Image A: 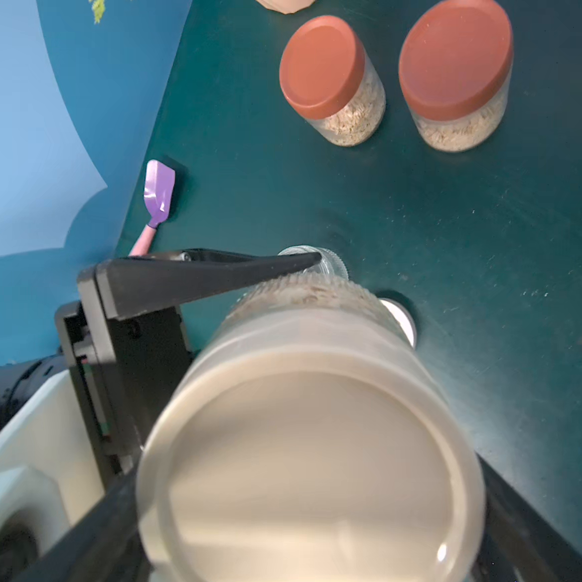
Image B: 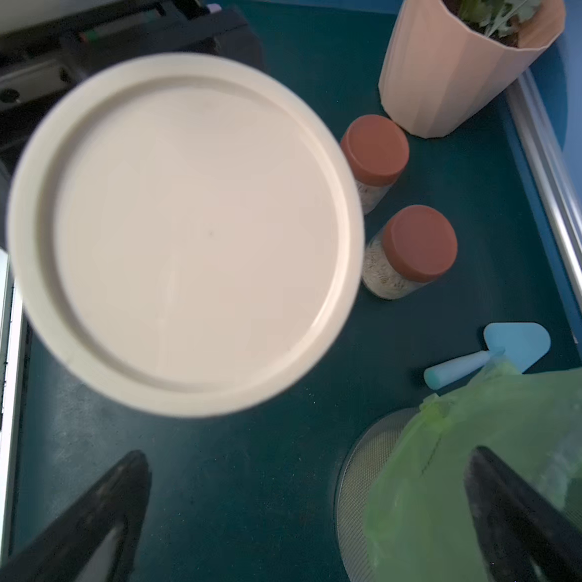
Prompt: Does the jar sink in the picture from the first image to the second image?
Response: Yes.

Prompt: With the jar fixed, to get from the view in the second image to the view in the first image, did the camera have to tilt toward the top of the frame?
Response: No.

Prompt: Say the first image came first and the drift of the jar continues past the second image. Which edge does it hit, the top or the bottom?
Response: The bottom.

